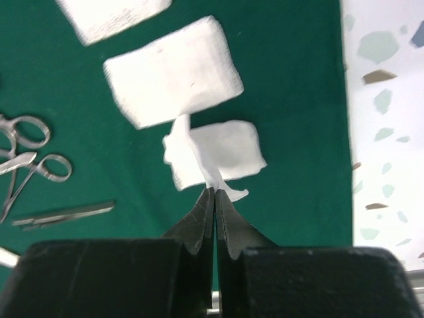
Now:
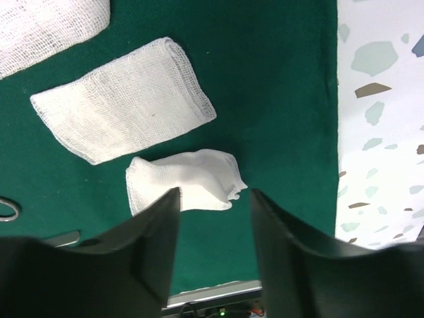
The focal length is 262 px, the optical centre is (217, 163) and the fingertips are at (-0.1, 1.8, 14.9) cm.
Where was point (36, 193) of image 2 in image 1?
[88, 153]
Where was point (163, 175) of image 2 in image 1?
[195, 146]
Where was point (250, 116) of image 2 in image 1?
[271, 92]
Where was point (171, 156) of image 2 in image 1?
[203, 126]
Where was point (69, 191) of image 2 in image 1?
[115, 153]
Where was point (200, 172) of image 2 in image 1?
[227, 144]
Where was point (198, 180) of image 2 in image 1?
[224, 153]
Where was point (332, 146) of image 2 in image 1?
[344, 130]
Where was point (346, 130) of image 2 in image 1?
[358, 117]
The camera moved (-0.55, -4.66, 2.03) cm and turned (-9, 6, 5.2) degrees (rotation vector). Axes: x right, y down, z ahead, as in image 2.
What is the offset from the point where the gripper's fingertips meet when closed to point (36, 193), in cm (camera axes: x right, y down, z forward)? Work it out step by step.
Match in image 1: (88, 153)
Lens distortion: small
With the camera's turn undone = (88, 153) rotated by (9, -6, -5.2) degrees = (47, 123)
Disparity in y = 123 - 193 = -70 px
Pixels from centre = 123 - 163 = -40 px
Depth = (focal length * move down - pixels from centre * move ahead) / disparity = (262 * (-4.66) - (-40) * 2.03) / (-70) = (-1220.92 - (-81.2)) / (-70) = -1139.72 / (-70) = 16.3 cm
Right of the camera: about -11.5 cm
Down from the camera: about 1.9 cm
From the fingertips = (right, down, depth) - fingertips = (-11.5, 1.9, 16.3) - (-0.1, 1.8, 14.9) = (-11.4, 0.1, 1.4) cm
Between the fingers? no
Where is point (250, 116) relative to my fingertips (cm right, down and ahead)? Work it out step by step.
Match in image 1: (271, 92)
Lens distortion: small
With the camera's turn undone = (271, 92) rotated by (9, -6, -5.2) degrees = (236, 43)
Disparity in y = 43 - 116 = -73 px
Pixels from centre = 43 - 163 = -120 px
Depth = (focal length * move down - pixels from centre * move ahead) / disparity = (262 * (-4.66) - (-120) * 2.03) / (-73) = (-1220.92 - (-243.6)) / (-73) = -977.32 / (-73) = 13.4 cm
Right of the camera = (x - centre x) * depth / focal length = (250 - 217) * 13.4 / 262 = 1.7 cm
Down from the camera = (y - centre y) * depth / focal length = (116 - 163) * 13.4 / 262 = -2.4 cm
From the fingertips = (right, down, depth) - fingertips = (1.7, -2.4, 13.4) - (-0.1, 1.8, 14.9) = (1.8, -4.2, -1.5) cm
Between the fingers? no
